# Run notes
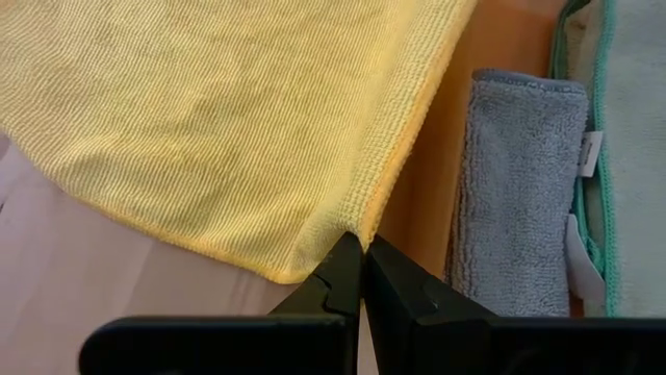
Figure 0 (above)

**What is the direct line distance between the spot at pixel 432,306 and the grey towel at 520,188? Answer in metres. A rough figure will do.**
~0.12 m.

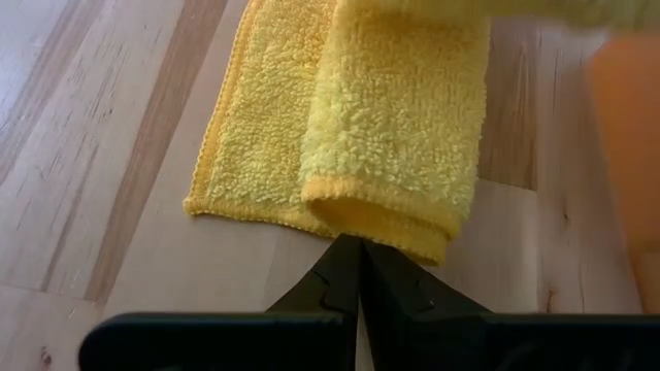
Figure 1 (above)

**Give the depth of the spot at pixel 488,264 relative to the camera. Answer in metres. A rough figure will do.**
~0.10 m.

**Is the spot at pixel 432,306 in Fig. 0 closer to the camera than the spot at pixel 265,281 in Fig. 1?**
Yes.

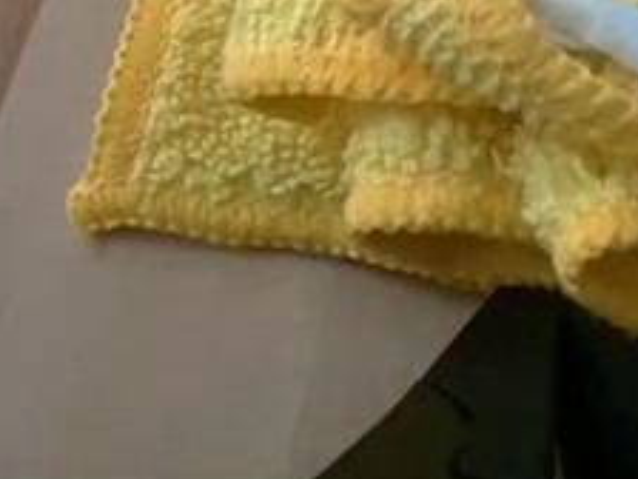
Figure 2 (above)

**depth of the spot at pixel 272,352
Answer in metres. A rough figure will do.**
~0.10 m.

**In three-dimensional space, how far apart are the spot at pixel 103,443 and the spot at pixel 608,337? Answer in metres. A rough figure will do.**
~0.05 m.

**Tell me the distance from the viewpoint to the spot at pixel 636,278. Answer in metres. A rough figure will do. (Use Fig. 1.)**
~0.11 m.

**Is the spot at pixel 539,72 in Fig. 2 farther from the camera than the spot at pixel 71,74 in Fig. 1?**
No.

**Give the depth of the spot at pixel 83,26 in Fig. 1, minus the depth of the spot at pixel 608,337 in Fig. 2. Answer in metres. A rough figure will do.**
0.02 m.

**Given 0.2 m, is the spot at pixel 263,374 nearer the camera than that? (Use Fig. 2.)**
Yes.

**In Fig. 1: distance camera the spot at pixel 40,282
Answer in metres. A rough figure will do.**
~0.08 m.

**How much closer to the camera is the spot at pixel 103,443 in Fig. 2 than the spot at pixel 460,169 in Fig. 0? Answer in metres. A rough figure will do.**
0.06 m.

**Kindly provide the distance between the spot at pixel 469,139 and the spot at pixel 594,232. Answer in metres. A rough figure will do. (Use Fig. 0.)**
~0.07 m.

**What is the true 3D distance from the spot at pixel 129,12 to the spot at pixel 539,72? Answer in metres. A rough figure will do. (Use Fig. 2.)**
~0.05 m.

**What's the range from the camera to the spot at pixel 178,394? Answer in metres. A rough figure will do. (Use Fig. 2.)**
~0.10 m.

